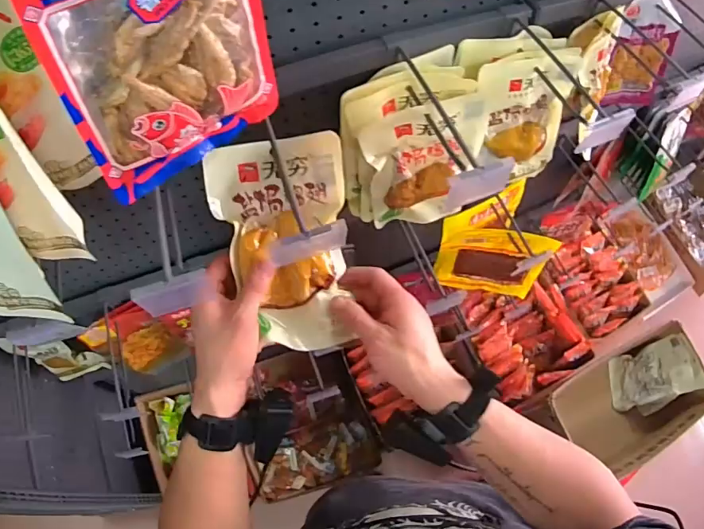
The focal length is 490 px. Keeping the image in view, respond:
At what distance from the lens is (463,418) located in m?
0.399

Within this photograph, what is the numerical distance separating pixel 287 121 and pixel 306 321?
0.759ft

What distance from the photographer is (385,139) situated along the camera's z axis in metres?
0.480

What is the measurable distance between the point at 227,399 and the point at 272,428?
57 millimetres

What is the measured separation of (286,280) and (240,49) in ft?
0.661

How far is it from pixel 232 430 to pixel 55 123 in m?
0.287

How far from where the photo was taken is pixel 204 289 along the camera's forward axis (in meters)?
0.414

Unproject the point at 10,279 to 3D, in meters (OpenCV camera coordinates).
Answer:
(-0.225, 0.022, 0.268)

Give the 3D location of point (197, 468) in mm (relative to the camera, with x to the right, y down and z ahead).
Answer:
(-137, 189, 402)

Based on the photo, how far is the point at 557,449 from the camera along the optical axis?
0.387 m

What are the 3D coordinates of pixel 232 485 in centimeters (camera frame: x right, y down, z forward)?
(-11.0, 21.1, 41.7)

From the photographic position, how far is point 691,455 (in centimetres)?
139.9

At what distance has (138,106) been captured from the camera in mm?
293

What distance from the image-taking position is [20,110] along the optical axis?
272 millimetres

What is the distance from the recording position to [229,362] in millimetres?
398

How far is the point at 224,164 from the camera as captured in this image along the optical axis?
42.7cm
